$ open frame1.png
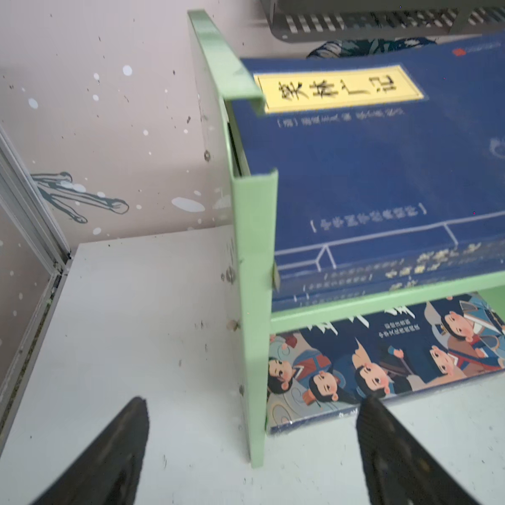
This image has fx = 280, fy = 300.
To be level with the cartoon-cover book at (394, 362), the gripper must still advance 4.3 inches.
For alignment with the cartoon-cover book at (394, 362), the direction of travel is right.
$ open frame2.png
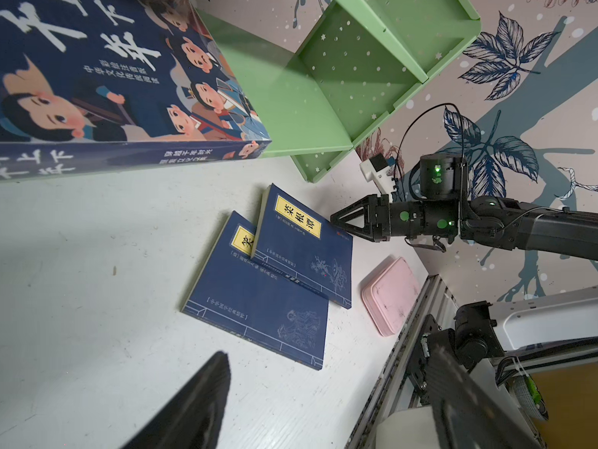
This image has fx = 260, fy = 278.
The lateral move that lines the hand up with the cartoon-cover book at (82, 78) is 5.2 inches to the left.
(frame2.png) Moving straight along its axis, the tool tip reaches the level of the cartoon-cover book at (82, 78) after 3.8 inches.
